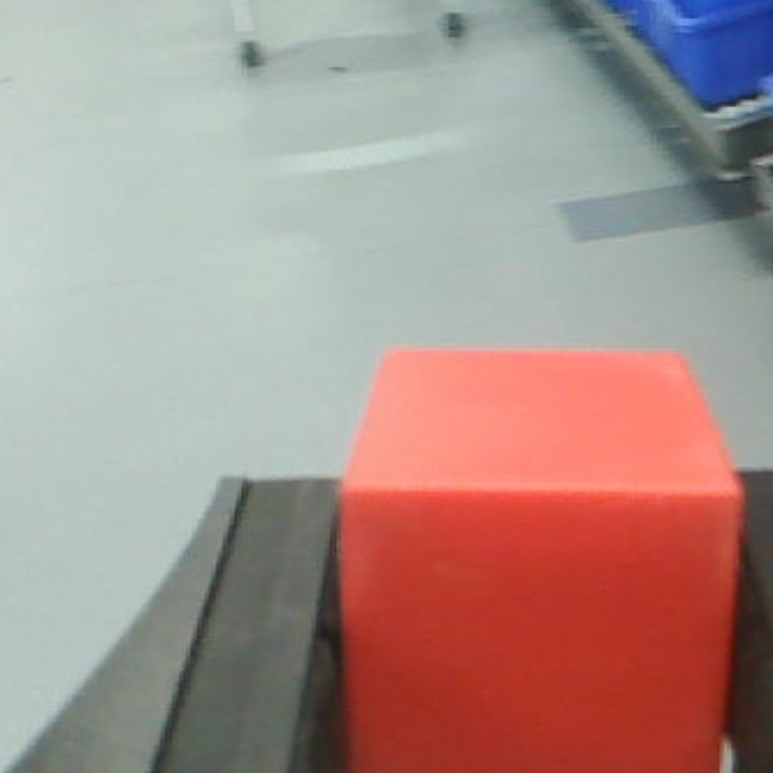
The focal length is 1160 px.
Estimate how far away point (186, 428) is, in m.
1.700
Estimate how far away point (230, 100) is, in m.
2.495
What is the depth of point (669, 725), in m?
0.104
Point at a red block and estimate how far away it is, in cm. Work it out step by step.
Location: (544, 500)
Endpoints: (342, 586), (734, 586)
Size in pixels = 734 - 342 = 392 px
True size: about 3.4 cm
Depth = focal length * true size / size in pixels = 1160 * 3.4 / 392 = 10.1 cm
